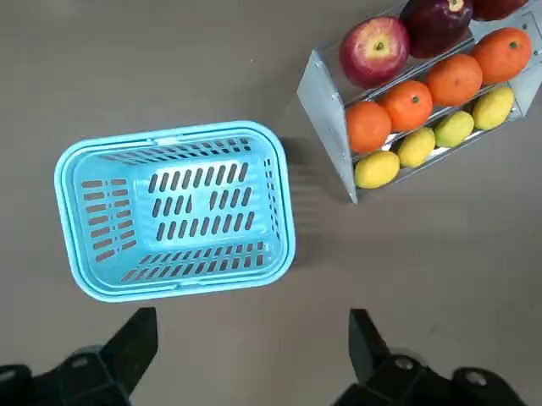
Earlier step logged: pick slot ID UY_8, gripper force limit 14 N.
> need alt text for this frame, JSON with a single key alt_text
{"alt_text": "Overhead view of an empty light blue plastic basket beside a tiered rack of fruit, with black gripper parts at the bottom edge"}
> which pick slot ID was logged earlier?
The logged pick slot ID was UY_8.
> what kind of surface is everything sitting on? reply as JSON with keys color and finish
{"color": "grayish brown", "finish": "smooth, plain"}
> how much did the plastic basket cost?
Can't tell its price from a photo.
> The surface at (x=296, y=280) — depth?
0.652 m
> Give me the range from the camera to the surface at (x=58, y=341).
0.658 m
